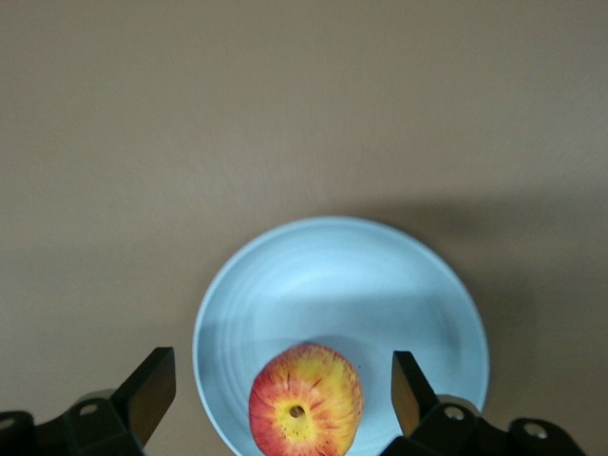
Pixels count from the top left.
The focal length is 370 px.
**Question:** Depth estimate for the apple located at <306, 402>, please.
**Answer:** 21.6 centimeters.

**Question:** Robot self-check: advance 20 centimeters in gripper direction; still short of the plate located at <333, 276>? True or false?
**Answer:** False.

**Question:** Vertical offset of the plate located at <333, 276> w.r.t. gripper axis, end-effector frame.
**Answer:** Up: 2.1 centimeters.

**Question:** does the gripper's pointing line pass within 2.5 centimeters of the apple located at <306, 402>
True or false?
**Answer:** False.

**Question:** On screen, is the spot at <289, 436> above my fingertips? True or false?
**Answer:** False.

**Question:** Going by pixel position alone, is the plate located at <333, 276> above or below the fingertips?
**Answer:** Above.

